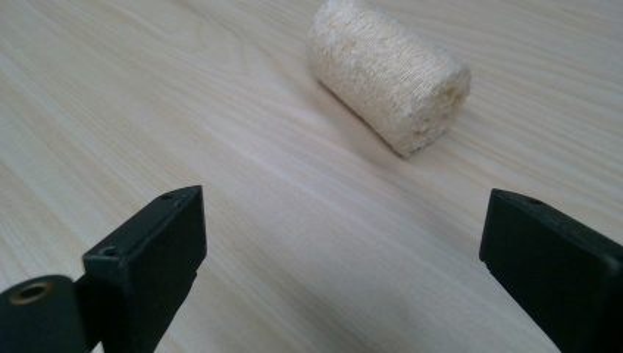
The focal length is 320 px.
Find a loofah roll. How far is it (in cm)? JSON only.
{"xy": [387, 72], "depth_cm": 14.2}
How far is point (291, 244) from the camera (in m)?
0.146
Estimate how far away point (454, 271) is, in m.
0.139
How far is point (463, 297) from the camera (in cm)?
13.4
